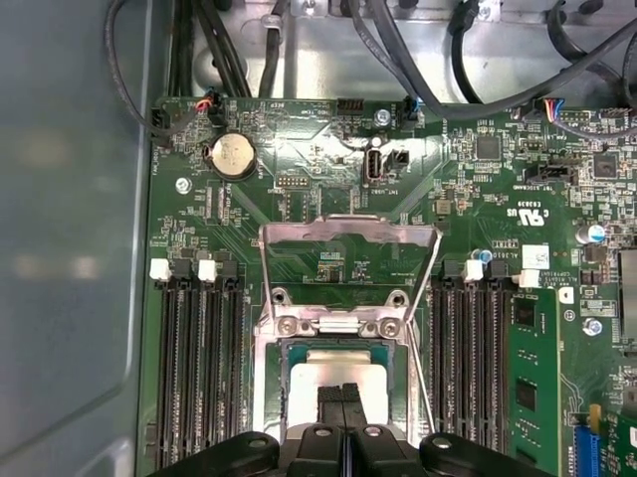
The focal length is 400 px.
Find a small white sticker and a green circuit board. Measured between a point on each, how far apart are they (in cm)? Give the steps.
Small white sticker: at (535, 255), depth ≈ 18.7 cm
Green circuit board: at (510, 188), depth ≈ 19.0 cm
Difference across the image ≈ 3.5 cm
Depth difference = 19.0 − 18.7 = 0.3 cm
Straight-line distance = √(difference across the image² + depth difference²) = √(3.5² + 0.3²) = 3.5 cm
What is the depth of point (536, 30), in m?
0.211
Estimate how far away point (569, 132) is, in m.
0.193
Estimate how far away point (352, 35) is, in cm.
20.9
